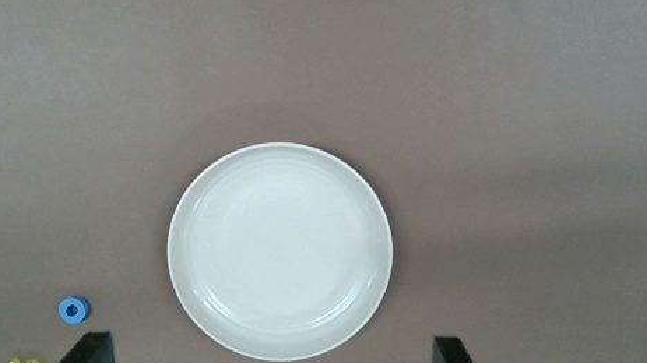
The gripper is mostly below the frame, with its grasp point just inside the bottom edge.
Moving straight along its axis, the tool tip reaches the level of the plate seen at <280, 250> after 33 centimetres.
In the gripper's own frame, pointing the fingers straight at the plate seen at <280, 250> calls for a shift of 2 centimetres left and 7 centimetres down.
